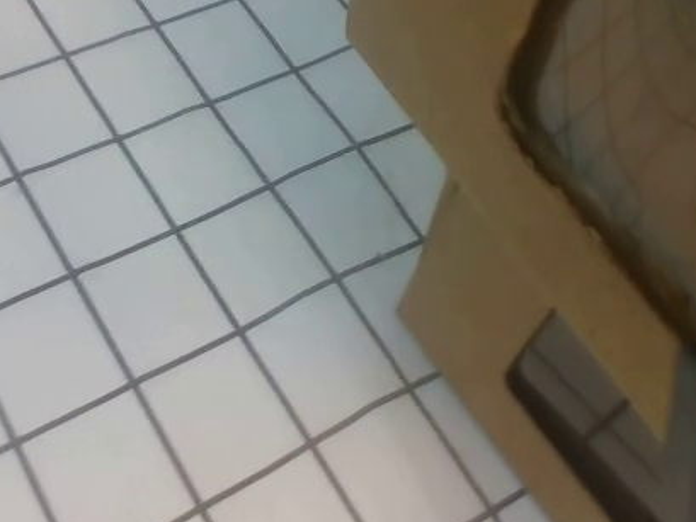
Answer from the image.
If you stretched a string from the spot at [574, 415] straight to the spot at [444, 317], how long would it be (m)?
0.057 m.
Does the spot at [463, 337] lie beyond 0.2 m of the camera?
Yes.
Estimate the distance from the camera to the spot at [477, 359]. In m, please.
0.337 m.
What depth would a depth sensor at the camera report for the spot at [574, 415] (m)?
0.305 m.
